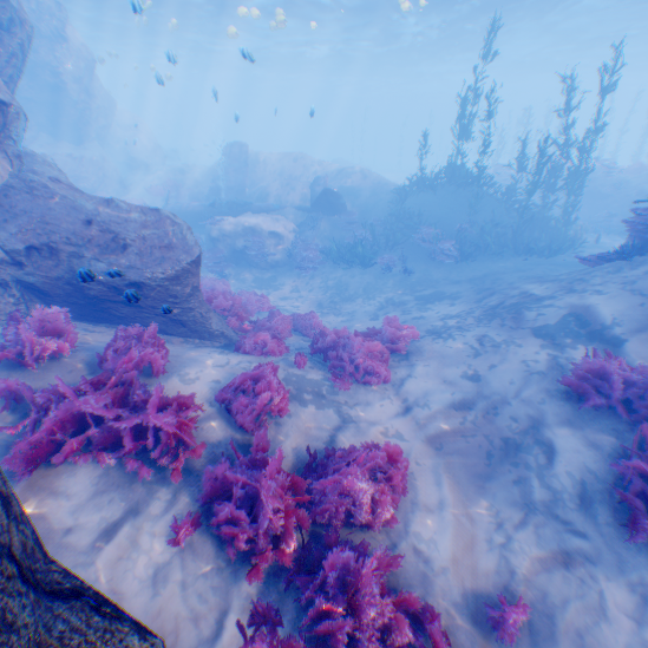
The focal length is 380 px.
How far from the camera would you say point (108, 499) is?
4.30 meters

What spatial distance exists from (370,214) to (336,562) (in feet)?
60.2

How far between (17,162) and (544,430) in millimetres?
11728

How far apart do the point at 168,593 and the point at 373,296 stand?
11797 mm

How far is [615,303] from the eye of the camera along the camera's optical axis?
790cm

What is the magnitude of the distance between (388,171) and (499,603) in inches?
2108

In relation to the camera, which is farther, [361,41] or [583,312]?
[361,41]

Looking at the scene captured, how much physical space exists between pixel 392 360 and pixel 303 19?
107 ft

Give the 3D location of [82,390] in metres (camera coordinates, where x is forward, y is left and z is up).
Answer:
(5.08, 3.27, -0.89)

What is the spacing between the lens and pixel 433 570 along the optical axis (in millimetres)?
4687

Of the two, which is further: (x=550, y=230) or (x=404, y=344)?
(x=550, y=230)

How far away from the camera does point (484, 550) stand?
15.9 ft

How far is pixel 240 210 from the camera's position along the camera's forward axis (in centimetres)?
1995

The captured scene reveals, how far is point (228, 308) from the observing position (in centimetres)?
1033

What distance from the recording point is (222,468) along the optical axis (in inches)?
178

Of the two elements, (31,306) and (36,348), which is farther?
(31,306)

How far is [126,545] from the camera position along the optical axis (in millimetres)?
4018

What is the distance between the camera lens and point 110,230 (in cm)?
787

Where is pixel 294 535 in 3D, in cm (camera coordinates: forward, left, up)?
(430, 33, -236)

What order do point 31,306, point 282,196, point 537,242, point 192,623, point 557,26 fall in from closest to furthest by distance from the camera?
1. point 192,623
2. point 31,306
3. point 537,242
4. point 282,196
5. point 557,26

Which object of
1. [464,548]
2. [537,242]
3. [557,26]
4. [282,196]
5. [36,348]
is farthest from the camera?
[557,26]

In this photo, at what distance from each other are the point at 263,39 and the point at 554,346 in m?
41.1

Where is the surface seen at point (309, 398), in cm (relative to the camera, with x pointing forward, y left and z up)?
(679, 26, -132)
